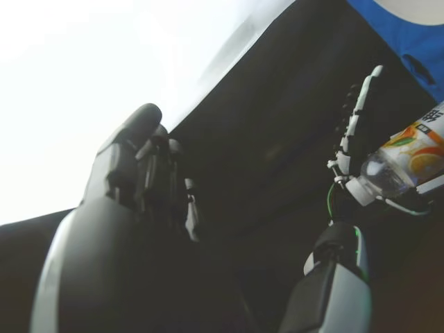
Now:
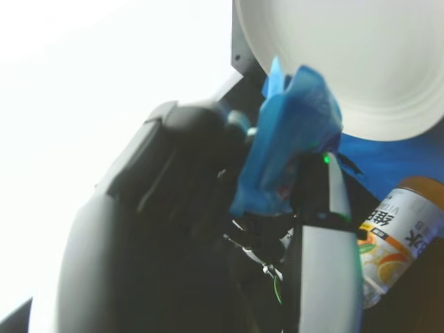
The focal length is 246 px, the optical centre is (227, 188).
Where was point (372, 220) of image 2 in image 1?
[422, 118]
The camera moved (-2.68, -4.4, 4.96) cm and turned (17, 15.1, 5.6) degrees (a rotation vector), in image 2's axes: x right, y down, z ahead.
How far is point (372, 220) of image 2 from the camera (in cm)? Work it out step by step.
Same point in image 1: (422, 118)
Lens distortion: too large to triangulate
Depth: about 24.3 cm
